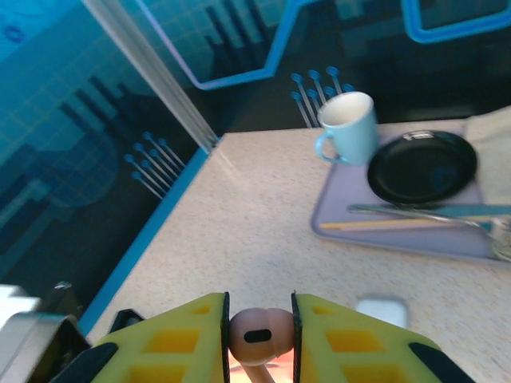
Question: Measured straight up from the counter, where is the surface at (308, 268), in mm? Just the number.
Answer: 0

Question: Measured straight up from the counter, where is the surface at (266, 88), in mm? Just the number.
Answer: 110

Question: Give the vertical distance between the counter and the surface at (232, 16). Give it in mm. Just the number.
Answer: 262

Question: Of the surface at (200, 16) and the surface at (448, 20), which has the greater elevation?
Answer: surface at (200, 16)

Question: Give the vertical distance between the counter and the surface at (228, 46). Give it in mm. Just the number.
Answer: 215

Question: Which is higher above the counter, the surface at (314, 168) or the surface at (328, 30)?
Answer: surface at (328, 30)

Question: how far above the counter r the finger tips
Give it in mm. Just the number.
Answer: 320

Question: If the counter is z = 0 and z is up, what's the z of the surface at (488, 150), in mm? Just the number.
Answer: 21

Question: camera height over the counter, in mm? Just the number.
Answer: 402

